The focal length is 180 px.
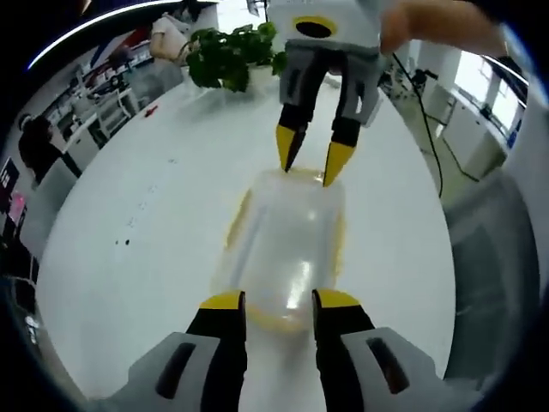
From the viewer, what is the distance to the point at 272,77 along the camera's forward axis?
0.49 m

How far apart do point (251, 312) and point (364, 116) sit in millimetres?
239

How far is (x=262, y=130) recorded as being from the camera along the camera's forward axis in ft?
1.33

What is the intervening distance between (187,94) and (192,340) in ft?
3.03

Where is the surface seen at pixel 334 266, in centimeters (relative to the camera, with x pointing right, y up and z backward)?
(7.4, -8.0, -22.4)

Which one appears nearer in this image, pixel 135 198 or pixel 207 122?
pixel 135 198

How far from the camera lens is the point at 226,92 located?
0.60 meters

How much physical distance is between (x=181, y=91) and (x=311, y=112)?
0.94m

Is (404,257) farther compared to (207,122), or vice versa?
(207,122)

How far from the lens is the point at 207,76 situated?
42.4 centimetres

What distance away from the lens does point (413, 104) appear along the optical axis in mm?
2662

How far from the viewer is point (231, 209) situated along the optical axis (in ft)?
0.92

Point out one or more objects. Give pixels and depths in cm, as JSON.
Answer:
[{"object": "container", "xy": [287, 249], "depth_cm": 24.1}, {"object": "white table", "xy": [154, 240], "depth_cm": 24.9}]

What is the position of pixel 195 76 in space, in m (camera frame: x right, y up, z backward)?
(-0.245, 0.376, -0.390)

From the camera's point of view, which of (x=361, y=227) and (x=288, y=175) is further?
(x=288, y=175)

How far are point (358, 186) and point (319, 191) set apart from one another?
0.07 metres

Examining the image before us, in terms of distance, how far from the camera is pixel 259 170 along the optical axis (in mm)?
328

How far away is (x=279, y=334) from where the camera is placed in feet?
0.58
